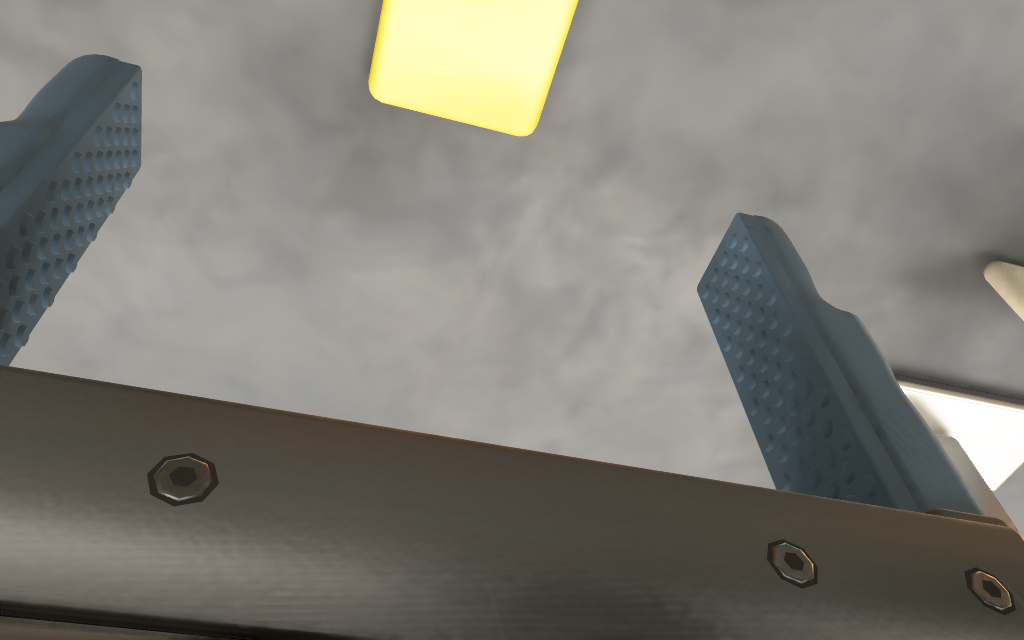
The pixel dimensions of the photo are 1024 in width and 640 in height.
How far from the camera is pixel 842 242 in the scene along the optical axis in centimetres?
27.1

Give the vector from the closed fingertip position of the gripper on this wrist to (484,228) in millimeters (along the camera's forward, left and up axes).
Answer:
(109, -2, 5)

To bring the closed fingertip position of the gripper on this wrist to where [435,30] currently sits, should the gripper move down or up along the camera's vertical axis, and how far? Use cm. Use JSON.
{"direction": "up", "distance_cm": 5.2}

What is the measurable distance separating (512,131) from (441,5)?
0.040 meters

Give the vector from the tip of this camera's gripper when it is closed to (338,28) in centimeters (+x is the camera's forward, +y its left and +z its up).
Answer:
(6.7, 3.6, 5.5)

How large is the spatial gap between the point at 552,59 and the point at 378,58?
47 mm

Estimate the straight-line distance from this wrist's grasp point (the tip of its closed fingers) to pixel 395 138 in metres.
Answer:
0.096

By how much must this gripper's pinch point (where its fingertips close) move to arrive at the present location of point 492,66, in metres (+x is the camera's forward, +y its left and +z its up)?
(0.065, -0.006, 0.045)

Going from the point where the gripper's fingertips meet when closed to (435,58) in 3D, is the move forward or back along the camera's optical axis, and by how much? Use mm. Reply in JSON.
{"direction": "forward", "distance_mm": 63}

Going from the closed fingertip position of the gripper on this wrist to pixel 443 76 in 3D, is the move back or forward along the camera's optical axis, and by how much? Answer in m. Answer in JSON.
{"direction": "forward", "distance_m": 0.066}

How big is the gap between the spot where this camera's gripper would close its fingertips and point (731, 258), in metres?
0.056

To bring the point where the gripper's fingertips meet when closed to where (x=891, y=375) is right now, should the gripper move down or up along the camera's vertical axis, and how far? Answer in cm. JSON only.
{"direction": "down", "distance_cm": 3.4}

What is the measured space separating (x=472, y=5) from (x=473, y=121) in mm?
32

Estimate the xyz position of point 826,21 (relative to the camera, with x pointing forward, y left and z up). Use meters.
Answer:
(0.223, -0.089, 0.085)

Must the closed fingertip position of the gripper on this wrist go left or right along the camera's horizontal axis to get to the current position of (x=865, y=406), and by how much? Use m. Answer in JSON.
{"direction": "right", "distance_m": 0.063}

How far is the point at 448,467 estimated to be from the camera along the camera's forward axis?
0.066 m

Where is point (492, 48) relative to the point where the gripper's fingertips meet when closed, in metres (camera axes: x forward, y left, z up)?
(0.062, -0.006, 0.048)

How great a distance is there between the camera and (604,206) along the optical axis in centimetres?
25.7

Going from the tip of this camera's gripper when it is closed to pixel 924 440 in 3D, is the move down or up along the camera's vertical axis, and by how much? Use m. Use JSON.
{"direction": "down", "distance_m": 0.042}

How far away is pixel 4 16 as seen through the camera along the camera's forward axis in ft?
0.690
